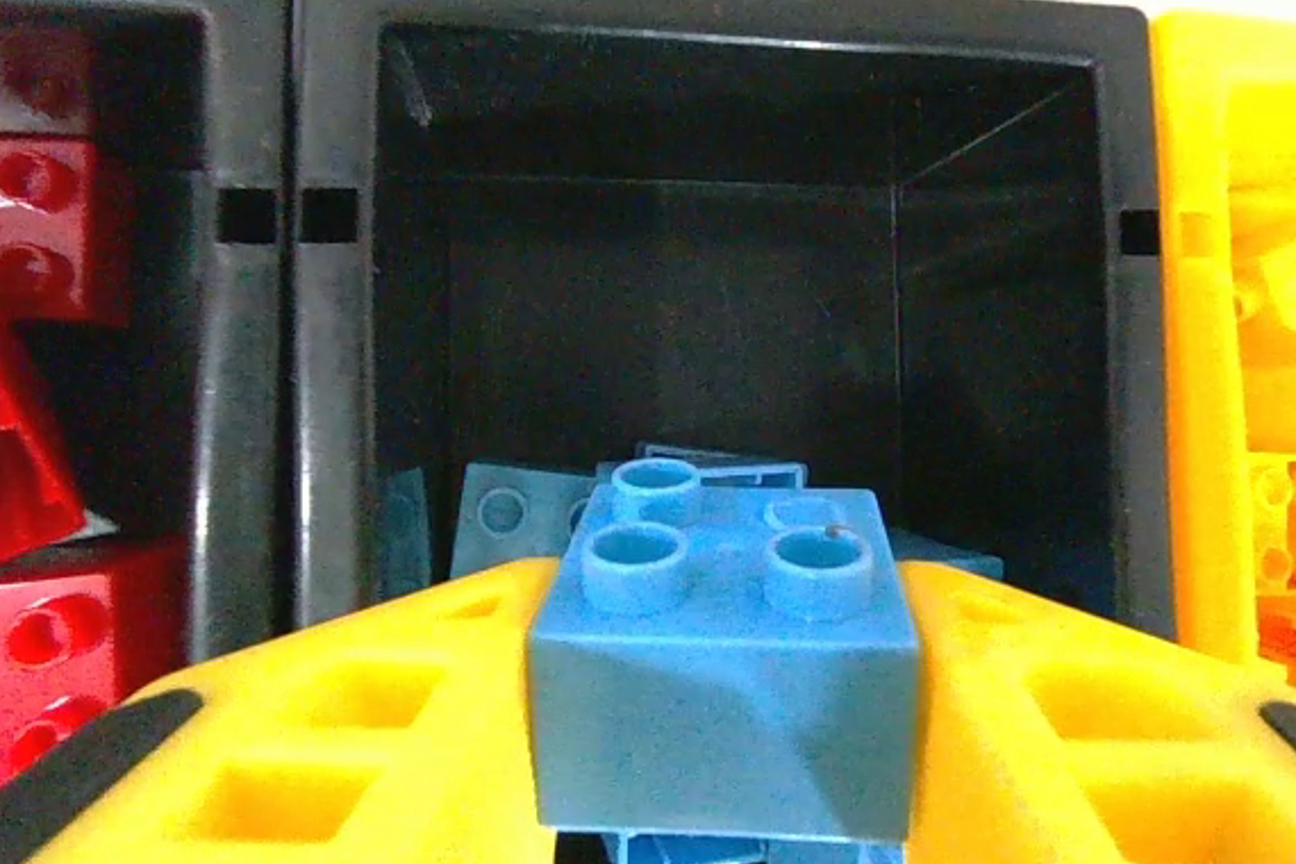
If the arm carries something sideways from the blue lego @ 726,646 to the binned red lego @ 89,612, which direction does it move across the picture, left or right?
Left
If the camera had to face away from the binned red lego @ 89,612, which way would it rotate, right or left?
Right
